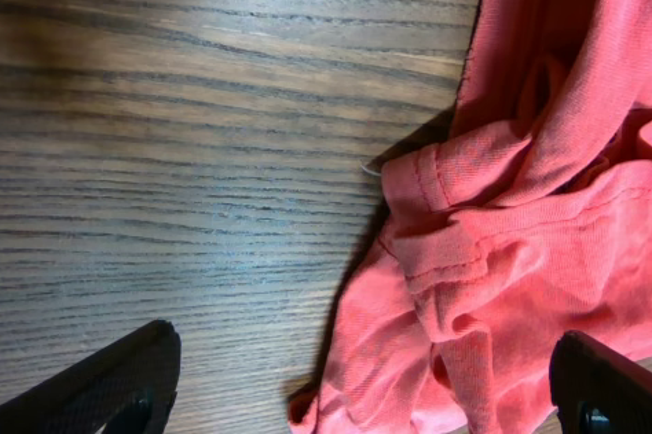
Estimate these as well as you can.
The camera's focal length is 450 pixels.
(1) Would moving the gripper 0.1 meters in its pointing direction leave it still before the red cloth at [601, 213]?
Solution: no
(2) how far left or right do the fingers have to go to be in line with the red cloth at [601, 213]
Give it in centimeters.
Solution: 7.8 centimeters to the right
